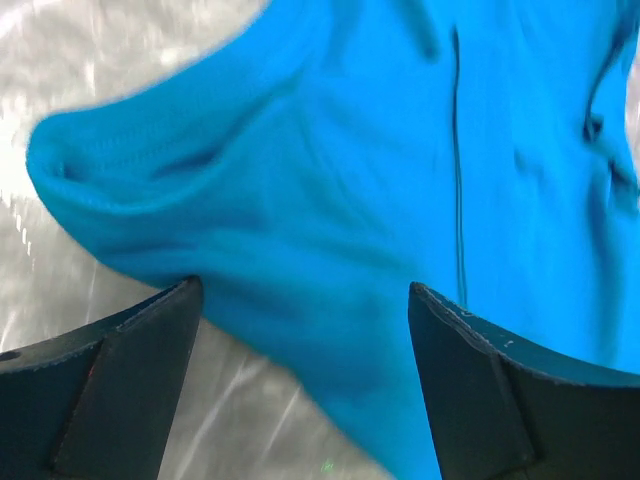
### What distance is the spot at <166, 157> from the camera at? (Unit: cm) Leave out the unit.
14.7

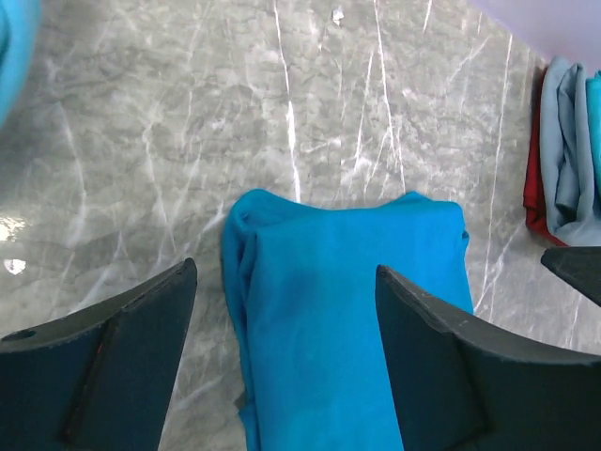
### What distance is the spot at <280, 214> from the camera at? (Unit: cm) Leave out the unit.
22.0

